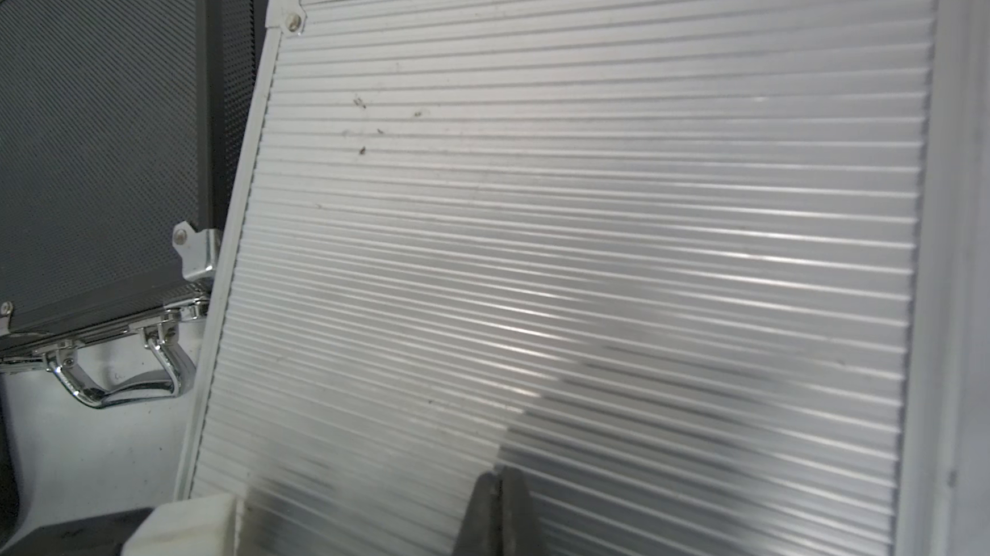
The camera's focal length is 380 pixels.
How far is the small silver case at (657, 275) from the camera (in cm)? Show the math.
Actual span ≈ 19.9 cm
Opposite edges: (217, 275), (914, 275)
Span in pixels = 914 - 217 = 697 px
Depth = focal length × actual span / span in pixels = 380 × 19.9 / 697 = 10.8 cm
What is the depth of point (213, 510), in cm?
10.5
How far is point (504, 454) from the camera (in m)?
0.102
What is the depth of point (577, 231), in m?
0.102
